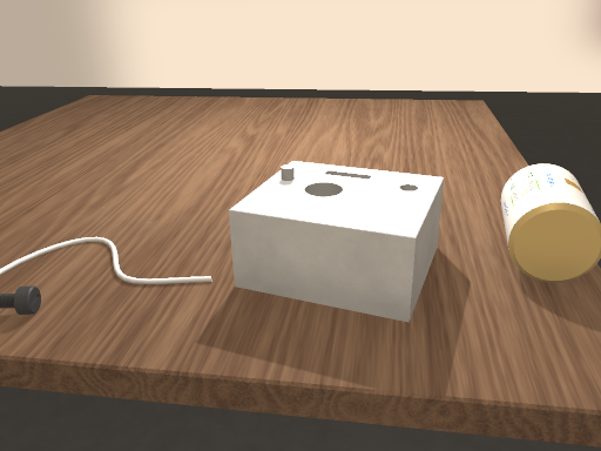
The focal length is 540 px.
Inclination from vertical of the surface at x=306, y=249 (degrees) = 0
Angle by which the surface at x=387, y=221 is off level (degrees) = 0
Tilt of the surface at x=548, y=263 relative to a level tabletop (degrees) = 90
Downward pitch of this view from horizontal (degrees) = 25
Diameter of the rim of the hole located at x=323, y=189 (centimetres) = 3.4
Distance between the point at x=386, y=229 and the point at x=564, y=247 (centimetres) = 16.1
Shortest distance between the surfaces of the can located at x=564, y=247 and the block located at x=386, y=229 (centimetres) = 5.8
